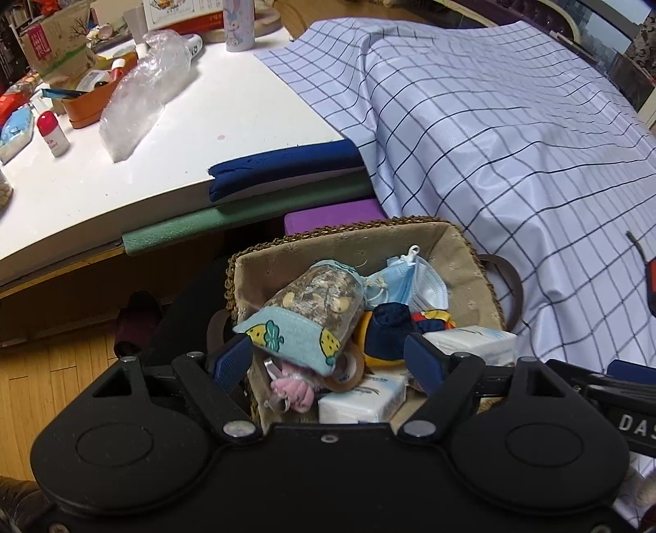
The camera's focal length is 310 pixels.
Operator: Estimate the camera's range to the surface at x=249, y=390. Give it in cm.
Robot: 20.7 cm
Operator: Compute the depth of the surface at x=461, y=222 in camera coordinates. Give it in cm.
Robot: 29.7 cm
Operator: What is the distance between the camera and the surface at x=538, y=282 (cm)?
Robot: 22.7 cm
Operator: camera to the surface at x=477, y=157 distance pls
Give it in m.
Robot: 0.285 m
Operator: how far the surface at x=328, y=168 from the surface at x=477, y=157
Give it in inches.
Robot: 7.1 in
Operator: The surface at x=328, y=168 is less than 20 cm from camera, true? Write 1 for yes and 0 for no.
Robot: 0
